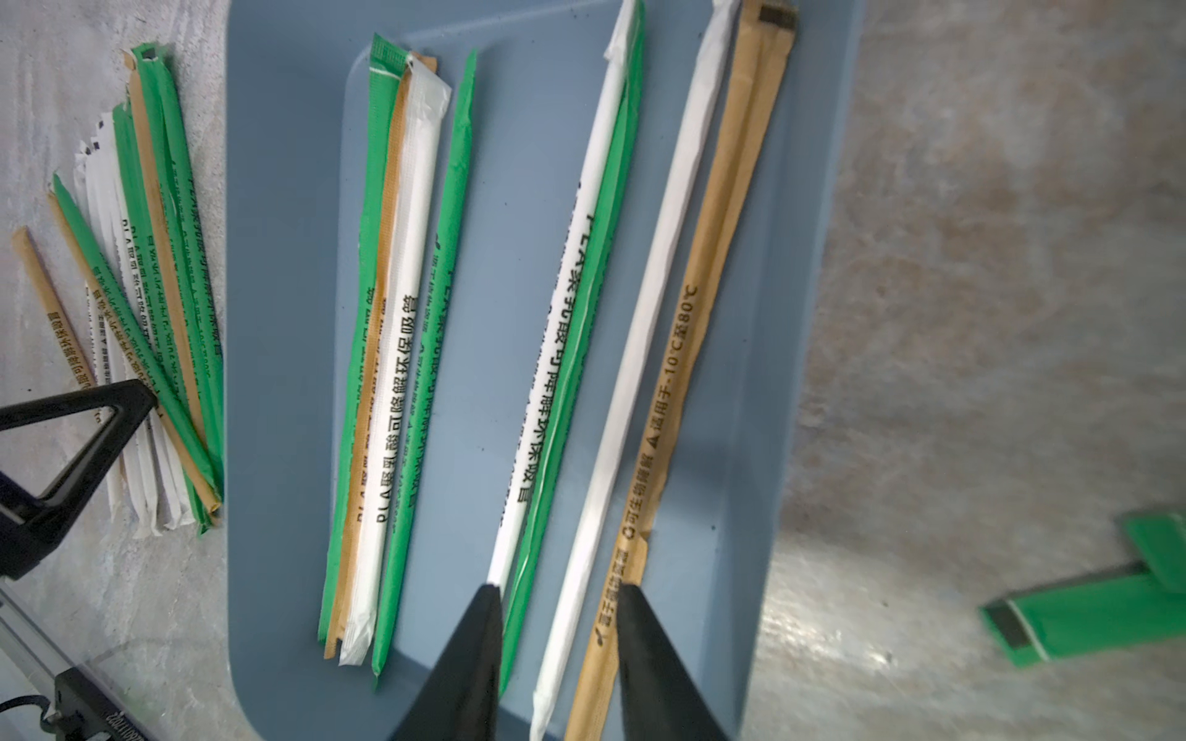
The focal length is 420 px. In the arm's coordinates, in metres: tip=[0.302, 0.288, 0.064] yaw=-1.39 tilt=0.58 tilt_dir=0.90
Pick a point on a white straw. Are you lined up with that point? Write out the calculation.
White straw: pixel (714, 47)
Spot straight below the gripper: (622, 537)
Offset right in the image ≈ 0.026 m
Offset up in the image ≈ 0.131 m
Image right, in the arm's axes = (cos(yaw), sin(yaw)) = (cos(-1.39), sin(-1.39)) = (0.180, -0.984)
Image up, in the arm's axes = (-sin(yaw), cos(yaw)) = (0.984, 0.180)
Move = offset right × image right + offset up × image up = 0.026 × (0.180, -0.984) + 0.131 × (0.984, 0.180) = (0.134, -0.002) m
Target = tip + move = (0.302, 0.288) + (0.134, -0.002) = (0.436, 0.286) m
Distance to move = √(0.134² + (-0.002)²) = 0.134 m
Lined up (within 0.02 m)? 0.134 ≥ 0.02, so no
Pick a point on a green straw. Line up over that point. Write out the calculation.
Green straw: pixel (463, 125)
Spot straight below the gripper: (622, 537)
Offset right in the image ≈ -0.055 m
Offset up in the image ≈ 0.127 m
Image right, in the arm's axes = (cos(yaw), sin(yaw)) = (cos(-1.39), sin(-1.39)) = (0.180, -0.984)
Image up, in the arm's axes = (-sin(yaw), cos(yaw)) = (0.984, 0.180)
Move = offset right × image right + offset up × image up = -0.055 × (0.180, -0.984) + 0.127 × (0.984, 0.180) = (0.115, 0.077) m
Target = tip + move = (0.302, 0.288) + (0.115, 0.077) = (0.417, 0.365) m
Distance to move = √(0.115² + 0.077²) = 0.138 m
Lined up already (within 0.02 m)? 0.138 ≥ 0.02, so no
